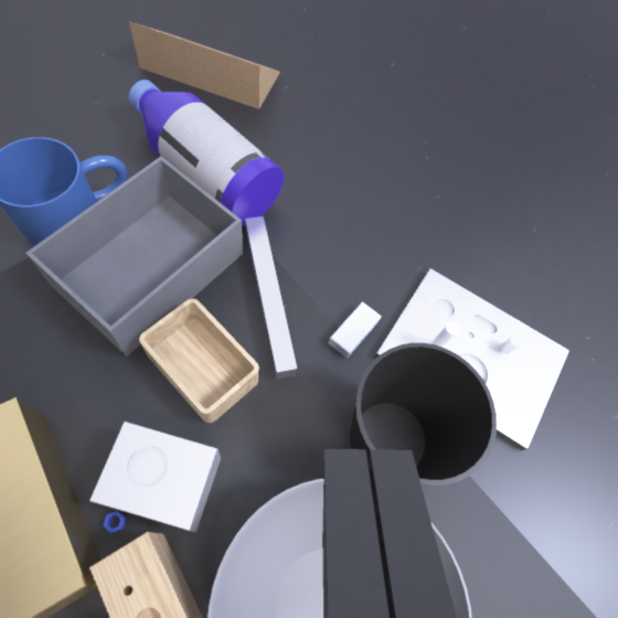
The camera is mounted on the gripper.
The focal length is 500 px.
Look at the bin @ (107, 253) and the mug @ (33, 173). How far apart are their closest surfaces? approx. 1.1 centimeters
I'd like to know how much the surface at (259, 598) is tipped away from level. approx. 38°
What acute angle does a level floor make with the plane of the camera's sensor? approx. 26°
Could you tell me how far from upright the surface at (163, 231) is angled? approx. 90°
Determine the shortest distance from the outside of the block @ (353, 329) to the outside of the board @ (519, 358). approx. 1.4 centimeters
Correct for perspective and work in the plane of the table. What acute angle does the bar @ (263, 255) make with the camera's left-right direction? approx. 77°
